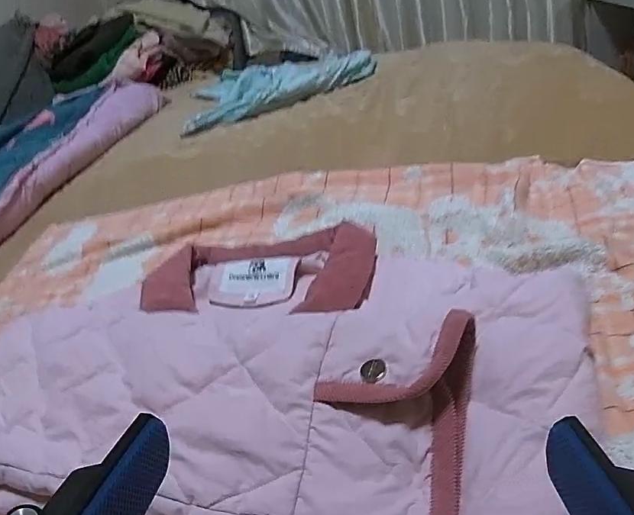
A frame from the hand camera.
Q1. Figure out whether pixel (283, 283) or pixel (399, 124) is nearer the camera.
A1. Pixel (283, 283).

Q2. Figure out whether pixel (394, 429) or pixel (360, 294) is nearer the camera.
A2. Pixel (394, 429).

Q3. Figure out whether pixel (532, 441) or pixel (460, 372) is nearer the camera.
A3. Pixel (532, 441).

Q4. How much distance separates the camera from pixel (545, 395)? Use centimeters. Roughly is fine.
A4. 23 cm.

